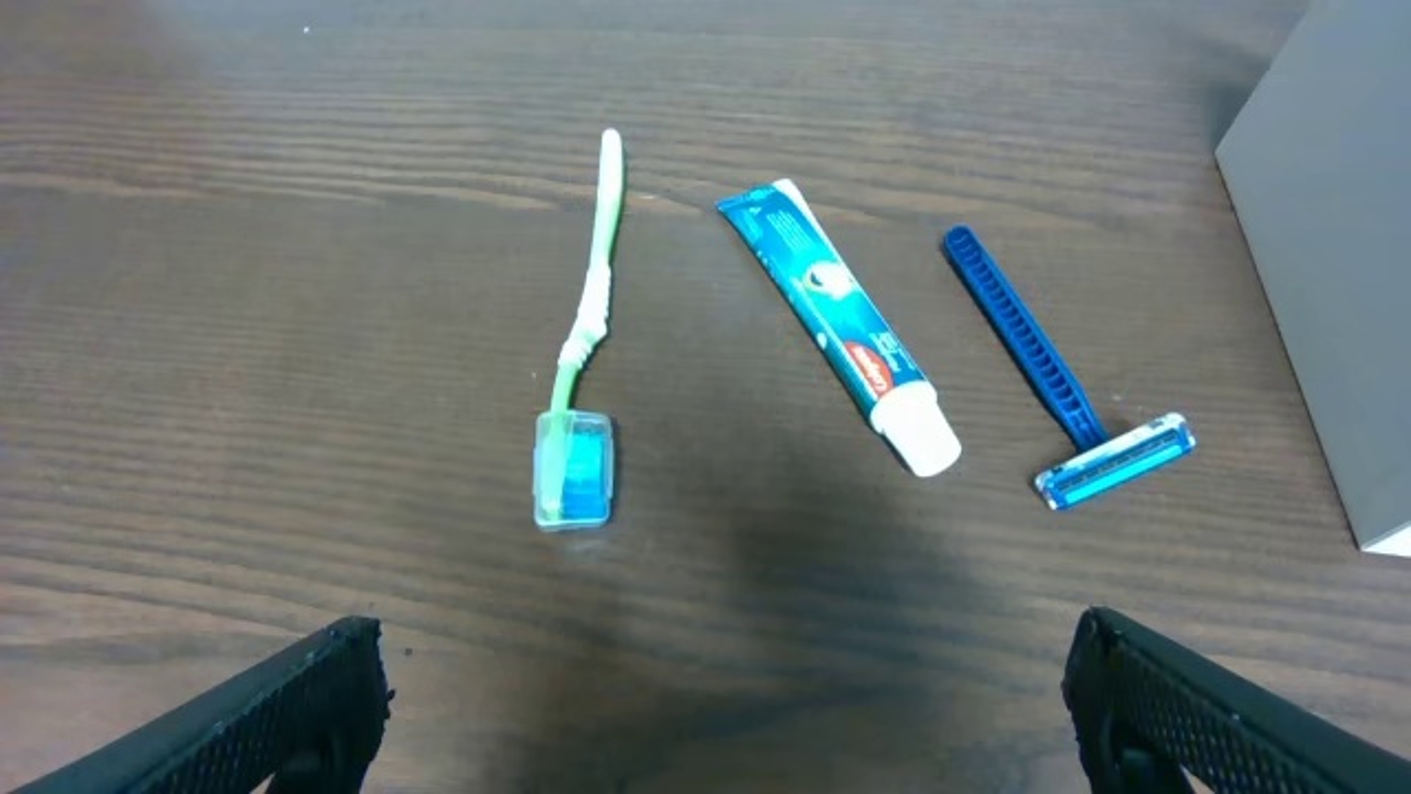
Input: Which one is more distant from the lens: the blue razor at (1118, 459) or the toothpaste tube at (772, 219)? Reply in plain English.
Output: The toothpaste tube is the farther one.
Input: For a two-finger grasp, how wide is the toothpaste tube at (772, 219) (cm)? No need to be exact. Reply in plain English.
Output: Around 2 centimeters across.
